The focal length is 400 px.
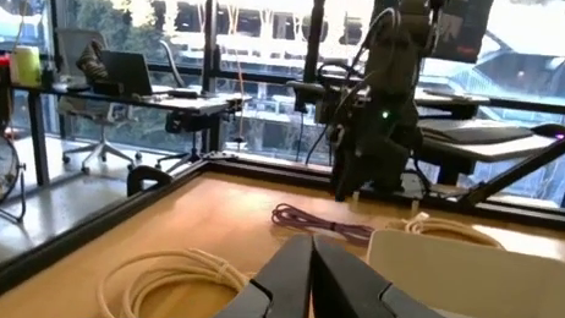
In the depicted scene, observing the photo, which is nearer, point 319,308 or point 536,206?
point 319,308

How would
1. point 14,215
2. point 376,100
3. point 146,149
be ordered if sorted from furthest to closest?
point 146,149 → point 14,215 → point 376,100

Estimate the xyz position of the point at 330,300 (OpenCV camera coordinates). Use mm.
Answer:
(10, 29, 79)

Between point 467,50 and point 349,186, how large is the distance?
46.89 inches

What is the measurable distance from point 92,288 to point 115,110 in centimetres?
340.1

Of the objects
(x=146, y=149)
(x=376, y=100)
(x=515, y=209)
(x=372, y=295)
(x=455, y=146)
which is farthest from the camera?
(x=146, y=149)

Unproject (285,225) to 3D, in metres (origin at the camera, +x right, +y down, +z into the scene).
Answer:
(0.004, 0.104, 0.611)

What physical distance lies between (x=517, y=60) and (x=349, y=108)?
3.407 metres

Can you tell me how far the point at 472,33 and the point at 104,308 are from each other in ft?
5.132

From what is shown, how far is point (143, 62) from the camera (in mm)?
2332

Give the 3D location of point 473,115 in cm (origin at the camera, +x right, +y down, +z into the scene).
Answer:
(67.6, -15.1, 142.9)

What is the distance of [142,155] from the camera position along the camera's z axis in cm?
371.4

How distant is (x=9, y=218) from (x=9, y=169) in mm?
317

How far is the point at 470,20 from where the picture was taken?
1.463m

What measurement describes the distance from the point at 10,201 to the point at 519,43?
3.992 metres

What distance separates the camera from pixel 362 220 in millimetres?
660

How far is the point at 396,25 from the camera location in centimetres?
54.9

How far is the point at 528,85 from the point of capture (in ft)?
10.965

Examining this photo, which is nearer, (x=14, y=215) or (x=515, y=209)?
(x=515, y=209)

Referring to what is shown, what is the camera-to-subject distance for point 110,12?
376.3cm

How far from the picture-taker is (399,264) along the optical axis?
0.415 meters

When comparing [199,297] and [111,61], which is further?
[111,61]

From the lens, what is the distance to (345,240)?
0.585 meters
